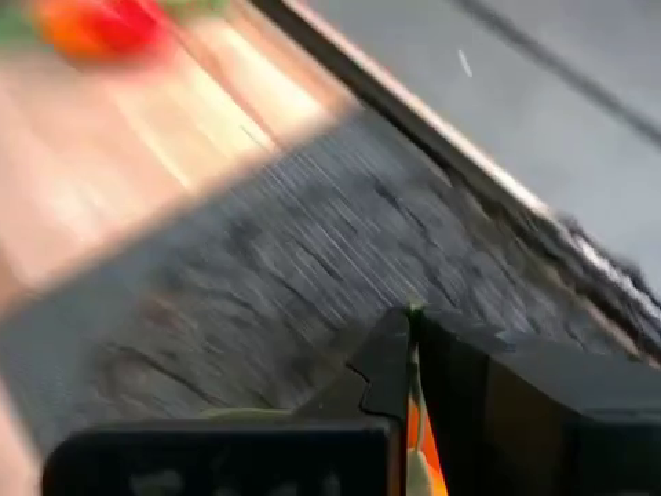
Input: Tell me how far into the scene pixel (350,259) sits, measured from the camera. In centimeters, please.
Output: 35.3
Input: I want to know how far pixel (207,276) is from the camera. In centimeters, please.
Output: 34.9
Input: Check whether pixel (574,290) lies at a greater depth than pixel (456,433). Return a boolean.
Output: true
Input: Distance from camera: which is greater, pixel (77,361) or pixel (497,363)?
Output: pixel (77,361)
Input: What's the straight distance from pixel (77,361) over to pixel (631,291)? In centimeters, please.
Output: 40.1
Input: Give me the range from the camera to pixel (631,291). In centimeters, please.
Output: 31.2
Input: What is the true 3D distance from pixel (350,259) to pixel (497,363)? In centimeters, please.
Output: 29.5
